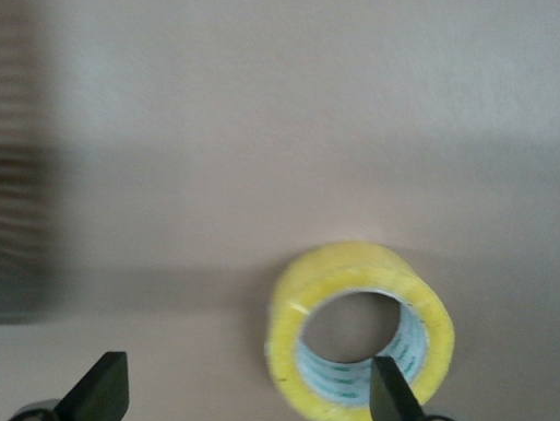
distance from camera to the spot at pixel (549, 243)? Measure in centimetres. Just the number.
28.7
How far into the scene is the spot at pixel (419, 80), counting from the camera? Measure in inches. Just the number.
10.5
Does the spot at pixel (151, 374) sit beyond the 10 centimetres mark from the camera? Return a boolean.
True
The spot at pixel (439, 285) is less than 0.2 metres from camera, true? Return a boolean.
False
